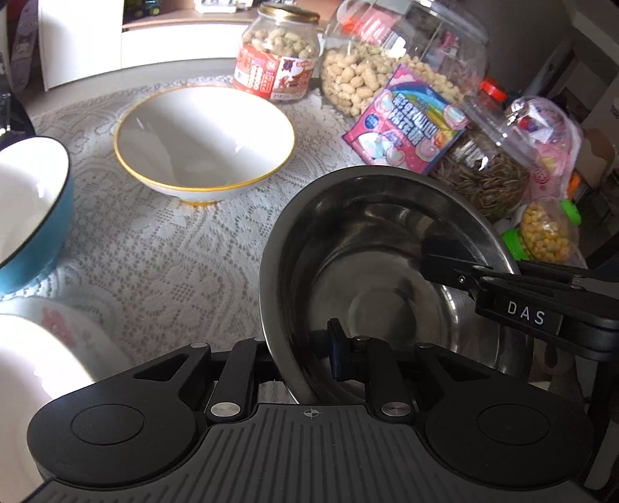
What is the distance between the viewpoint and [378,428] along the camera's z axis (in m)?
0.05

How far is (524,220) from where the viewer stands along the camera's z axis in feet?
0.91

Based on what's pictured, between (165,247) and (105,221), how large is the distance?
69 millimetres

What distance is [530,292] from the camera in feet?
0.36

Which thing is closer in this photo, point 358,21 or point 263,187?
point 263,187

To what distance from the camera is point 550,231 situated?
0.25m

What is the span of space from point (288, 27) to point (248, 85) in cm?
10.5

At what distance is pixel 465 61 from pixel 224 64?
4.579 ft

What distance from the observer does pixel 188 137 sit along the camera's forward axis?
0.26 metres

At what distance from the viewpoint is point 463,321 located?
0.17 m

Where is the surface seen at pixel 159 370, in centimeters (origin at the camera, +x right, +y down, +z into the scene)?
(-4.6, 3.6, 7.5)

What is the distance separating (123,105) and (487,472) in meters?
0.46

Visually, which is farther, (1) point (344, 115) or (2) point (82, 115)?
(1) point (344, 115)

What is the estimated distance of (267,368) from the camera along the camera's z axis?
97 millimetres

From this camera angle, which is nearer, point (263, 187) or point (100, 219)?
point (100, 219)

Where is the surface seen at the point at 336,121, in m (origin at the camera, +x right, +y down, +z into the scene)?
(0.039, -0.200, 0.399)

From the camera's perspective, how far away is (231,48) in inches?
50.17

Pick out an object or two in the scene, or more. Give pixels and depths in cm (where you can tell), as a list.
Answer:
- pink candy bag [406,120]: 31.7 cm
- white dish [35,360]
- big peanut jar [387,66]: 33.1 cm
- blue bowl [27,209]
- steel bowl [387,271]: 17.4 cm
